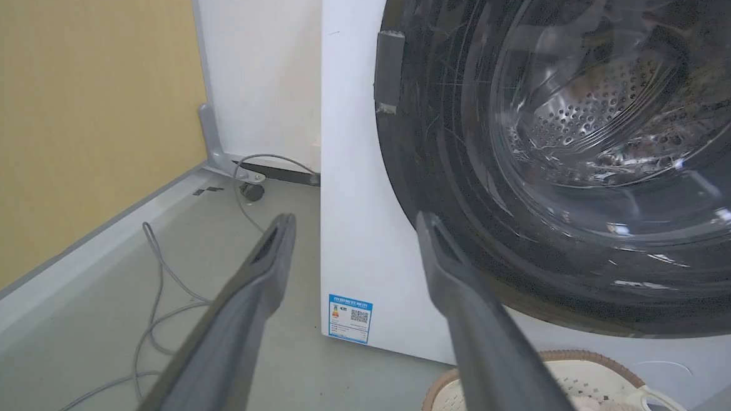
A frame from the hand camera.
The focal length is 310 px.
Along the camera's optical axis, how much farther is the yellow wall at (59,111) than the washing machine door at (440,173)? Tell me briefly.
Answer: by 22.7 centimeters
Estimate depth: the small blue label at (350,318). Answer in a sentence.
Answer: It's about 47.8 centimeters away.
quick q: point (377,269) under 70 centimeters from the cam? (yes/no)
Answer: yes
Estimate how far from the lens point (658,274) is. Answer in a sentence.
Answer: It's roughly 30.1 centimeters from the lens.
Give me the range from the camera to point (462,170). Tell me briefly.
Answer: 28.8 centimeters from the camera.
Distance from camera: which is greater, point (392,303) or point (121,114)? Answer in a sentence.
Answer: I think point (121,114).
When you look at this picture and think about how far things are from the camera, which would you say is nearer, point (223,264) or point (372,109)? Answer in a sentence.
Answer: It looks like point (372,109) is nearer.
